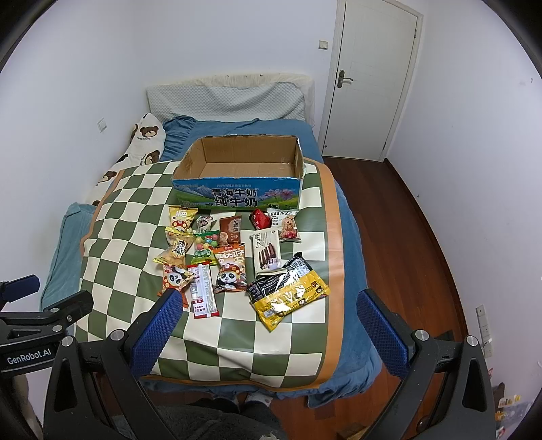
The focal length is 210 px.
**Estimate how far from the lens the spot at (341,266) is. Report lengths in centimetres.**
49.1 cm

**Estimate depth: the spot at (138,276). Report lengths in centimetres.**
46.9 cm

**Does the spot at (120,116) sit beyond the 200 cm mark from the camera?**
no

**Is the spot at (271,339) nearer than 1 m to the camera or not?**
yes

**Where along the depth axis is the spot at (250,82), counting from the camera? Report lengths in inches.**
59.3 in

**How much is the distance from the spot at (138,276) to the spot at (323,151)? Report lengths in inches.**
88.1 in

